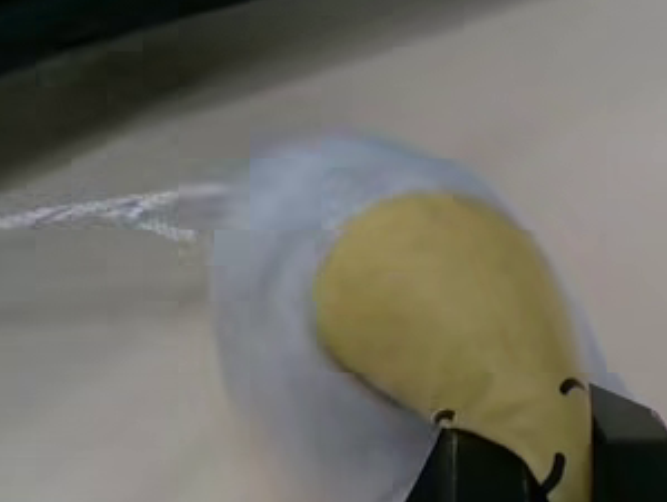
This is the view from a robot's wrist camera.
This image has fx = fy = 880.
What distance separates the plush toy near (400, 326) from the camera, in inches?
3.4 in
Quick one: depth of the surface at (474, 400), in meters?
0.076 m
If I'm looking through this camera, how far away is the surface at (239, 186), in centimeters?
11.9 cm
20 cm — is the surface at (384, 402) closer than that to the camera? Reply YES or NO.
YES
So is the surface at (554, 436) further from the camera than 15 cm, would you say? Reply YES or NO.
NO
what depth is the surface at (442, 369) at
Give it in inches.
3.2 in
